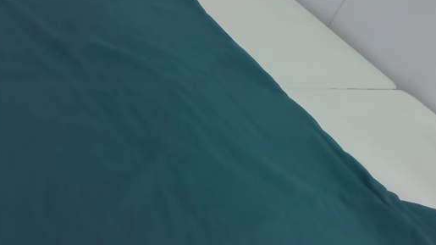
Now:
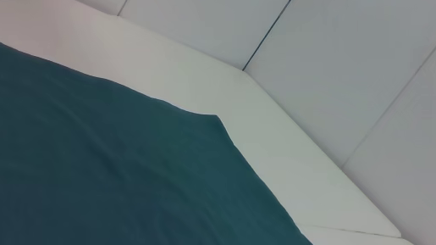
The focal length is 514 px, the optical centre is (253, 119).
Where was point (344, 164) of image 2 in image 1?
[331, 21]
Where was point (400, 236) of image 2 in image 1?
[395, 88]
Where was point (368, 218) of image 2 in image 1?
[360, 73]
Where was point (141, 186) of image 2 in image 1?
[100, 68]
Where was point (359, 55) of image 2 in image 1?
out of view
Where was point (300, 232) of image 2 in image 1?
[288, 96]
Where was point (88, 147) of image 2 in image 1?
[30, 31]
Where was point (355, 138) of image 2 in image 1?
out of view
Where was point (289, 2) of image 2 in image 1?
out of view
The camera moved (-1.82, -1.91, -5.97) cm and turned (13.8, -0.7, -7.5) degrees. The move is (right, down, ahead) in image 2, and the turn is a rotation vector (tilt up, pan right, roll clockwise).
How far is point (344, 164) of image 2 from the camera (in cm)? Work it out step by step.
Match in image 1: (331, 21)
Lens distortion: small
With the camera's turn undone = (331, 21) rotated by (-13.8, 0.7, 7.5) degrees = (340, 157)
Shift in y = 157 - 164 = -7 px, too small to triangulate
Depth ≈ 108.0 cm
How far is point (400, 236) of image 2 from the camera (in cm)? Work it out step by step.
Match in image 1: (395, 88)
Lens distortion: small
With the camera's turn undone = (395, 88) rotated by (-13.8, 0.7, 7.5) degrees = (399, 232)
Shift in y = 232 - 236 = -4 px, too small to triangulate
Depth ≈ 93.1 cm
